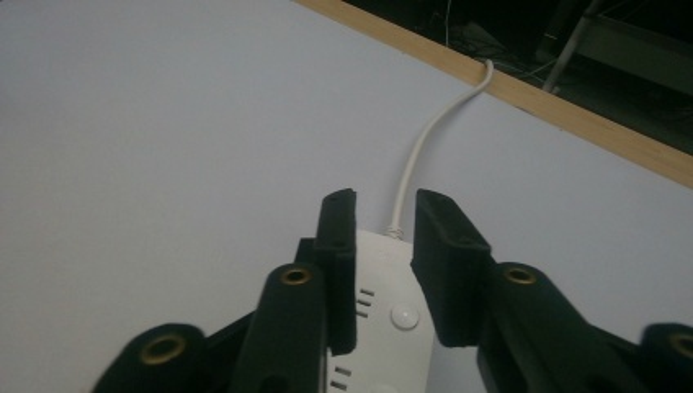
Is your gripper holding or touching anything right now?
Your gripper's jaws are open with nothing clearly held between them, though they are right over a white power strip.

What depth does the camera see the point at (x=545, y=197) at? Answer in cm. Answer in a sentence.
It's 29.5cm away.

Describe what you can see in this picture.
Two dark gripper fingers hover over a white power strip on a pale tabletop, with its white cord running over the table's wooden edge toward a dark area with cables.

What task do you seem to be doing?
Possibly reaching for a power strip

